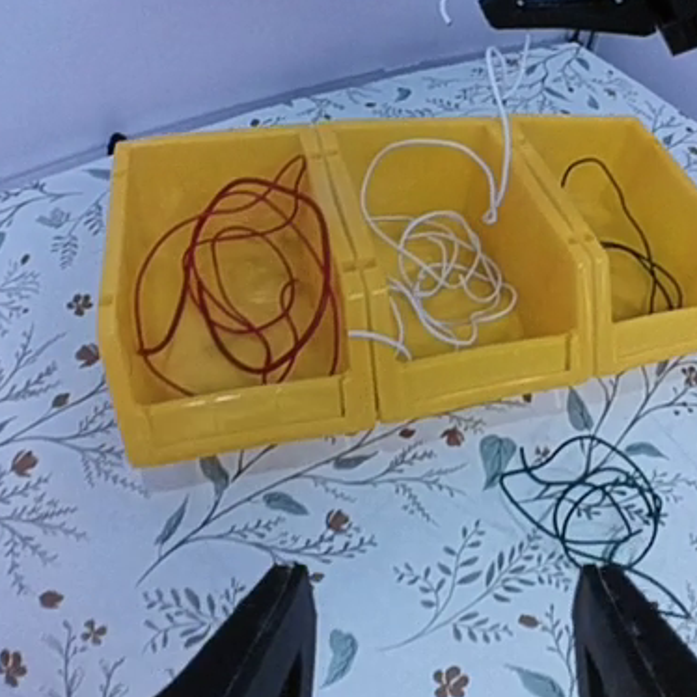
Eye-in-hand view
Which side of the fingers is the end yellow bin at x=537, y=347 on, and how far over, in mm? Answer: right 47 millimeters
left or right to line up w/ the yellow plastic bin at x=696, y=243? Answer: right
fingertips to the yellow plastic bin at x=696, y=243, forward component along the approach axis only, in mm? Answer: 309 millimeters
How far ahead of the fingertips, along the approach axis, is the end yellow bin at x=537, y=347, in mm? Answer: 213 millimeters
